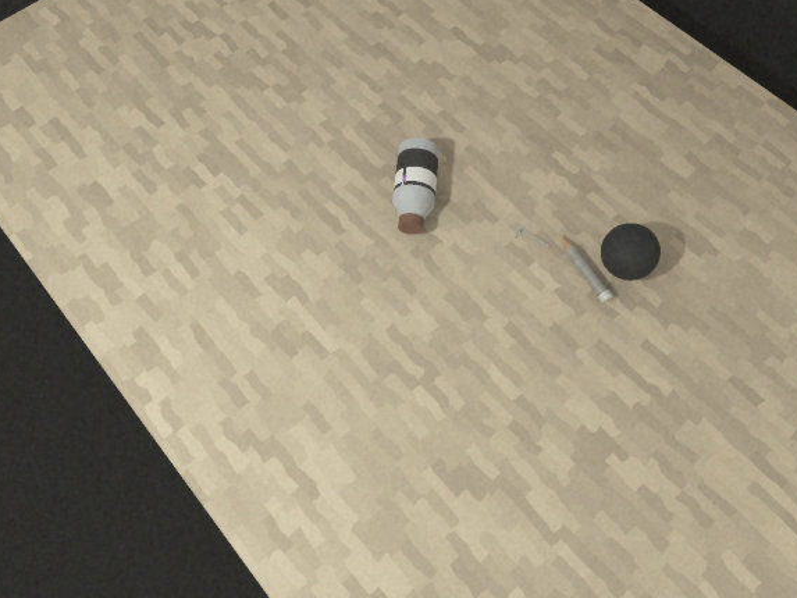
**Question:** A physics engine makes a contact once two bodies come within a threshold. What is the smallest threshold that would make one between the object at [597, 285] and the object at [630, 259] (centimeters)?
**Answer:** Approx. 1.2 centimetres.

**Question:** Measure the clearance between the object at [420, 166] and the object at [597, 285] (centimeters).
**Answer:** Approx. 15.6 centimetres.

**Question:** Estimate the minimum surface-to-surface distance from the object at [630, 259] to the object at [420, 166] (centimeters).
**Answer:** Approx. 20.3 centimetres.

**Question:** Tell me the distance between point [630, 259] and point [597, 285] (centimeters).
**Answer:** Approx. 5.4 centimetres.

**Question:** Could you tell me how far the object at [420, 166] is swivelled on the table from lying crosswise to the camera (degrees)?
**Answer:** Approx. 84°.

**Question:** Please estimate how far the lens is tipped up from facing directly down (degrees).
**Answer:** Approx. 22°.

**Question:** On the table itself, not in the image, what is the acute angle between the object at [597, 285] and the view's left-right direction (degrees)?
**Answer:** Approx. 61°.

